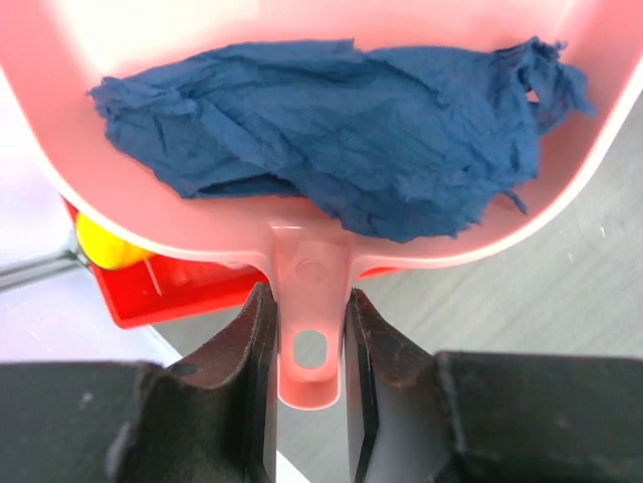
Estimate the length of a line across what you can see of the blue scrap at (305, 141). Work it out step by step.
True size ≈ 11.6 cm
Endpoints: (113, 145), (538, 138)
Apparent size = sqrt((538 - 113)^2 + (145 - 138)^2) = 425 px
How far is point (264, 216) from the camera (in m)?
0.122
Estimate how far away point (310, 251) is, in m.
0.120
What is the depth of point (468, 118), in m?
0.094
